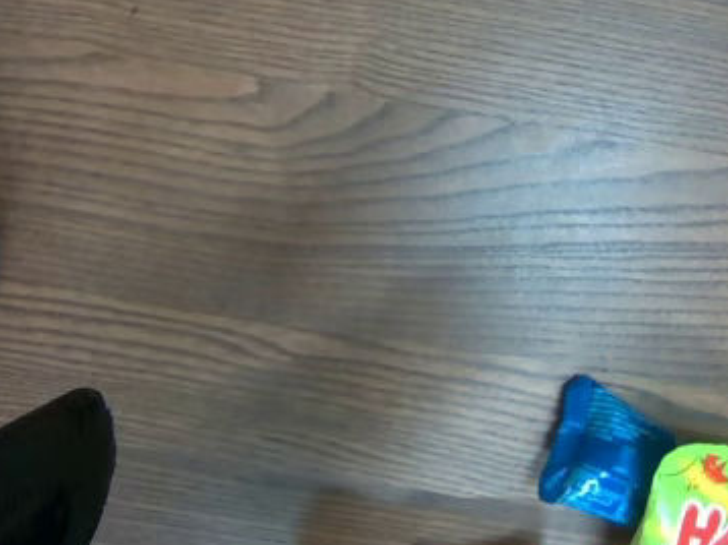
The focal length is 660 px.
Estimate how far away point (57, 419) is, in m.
0.083
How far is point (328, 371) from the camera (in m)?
0.333
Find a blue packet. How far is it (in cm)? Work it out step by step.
Pixel: (609, 446)
Edge pixels: (589, 512), (623, 401)
Size in pixels = √((623 − 589)² + (512 − 401)²) = 116 px
Actual size ≈ 5.4 cm
Depth = focal length × actual size ÷ size in pixels = 660 × 5.4 ÷ 116 = 30.7 cm
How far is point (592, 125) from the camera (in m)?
0.346
